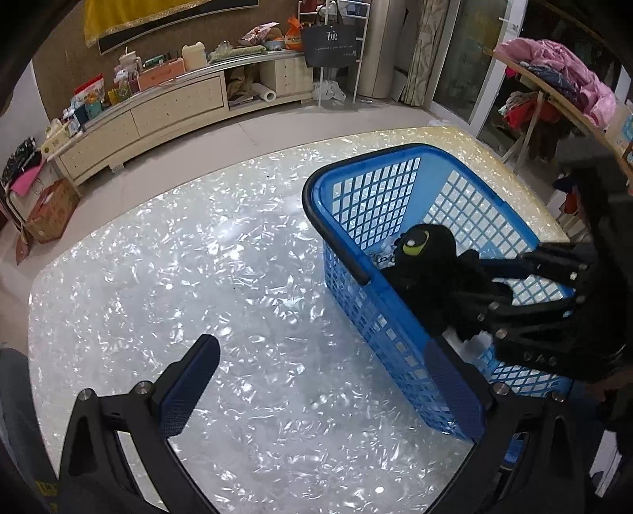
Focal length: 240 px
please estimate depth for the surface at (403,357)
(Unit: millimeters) Around 158 millimeters.
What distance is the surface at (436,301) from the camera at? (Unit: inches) About 7.0 inches.
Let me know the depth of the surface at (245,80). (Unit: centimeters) Depth: 120.6 centimeters.
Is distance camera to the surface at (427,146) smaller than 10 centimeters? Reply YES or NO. NO
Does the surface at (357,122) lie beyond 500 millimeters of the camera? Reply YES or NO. YES
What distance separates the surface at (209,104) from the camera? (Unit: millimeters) About 1053 millimeters.
